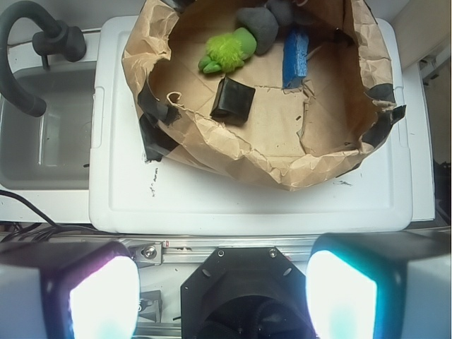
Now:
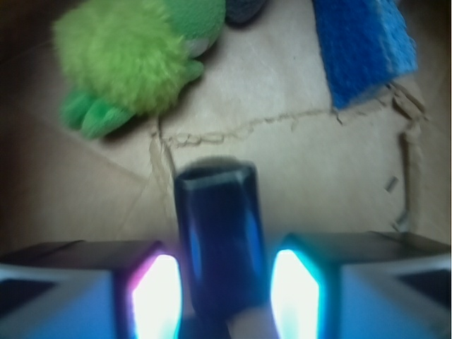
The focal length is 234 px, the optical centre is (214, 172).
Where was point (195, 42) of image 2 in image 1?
[245, 54]
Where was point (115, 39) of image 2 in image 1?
[227, 46]
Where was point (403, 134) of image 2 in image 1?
[305, 102]
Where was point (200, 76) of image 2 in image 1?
[242, 66]
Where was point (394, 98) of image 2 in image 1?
[303, 88]
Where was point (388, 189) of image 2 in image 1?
[297, 119]
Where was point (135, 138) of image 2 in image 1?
[215, 79]
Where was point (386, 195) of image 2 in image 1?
[296, 121]
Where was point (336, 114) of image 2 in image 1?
[283, 90]
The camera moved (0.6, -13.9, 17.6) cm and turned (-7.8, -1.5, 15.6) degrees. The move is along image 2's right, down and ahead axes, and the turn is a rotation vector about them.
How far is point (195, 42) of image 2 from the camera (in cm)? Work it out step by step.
In image 1: (245, 54)
Lens distortion: small
With the camera's turn undone = (245, 54) rotated by (7.8, 1.5, -15.6) degrees = (214, 5)
Disparity in y = 5 - 42 = -37 px
Pixels from centre = 5 - 172 = -167 px
Depth = (focal length * move down - pixels from centre * move ahead) / disparity = (234 * (-13.9) - (-167) * 17.6) / (-37) = (-3252.6 - (-2939.2)) / (-37) = -313.4 / (-37) = 8.5 cm
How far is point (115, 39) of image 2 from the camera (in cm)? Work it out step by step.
In image 1: (227, 46)
Lens distortion: too large to triangulate
Depth by eye ≈ 6.4 cm
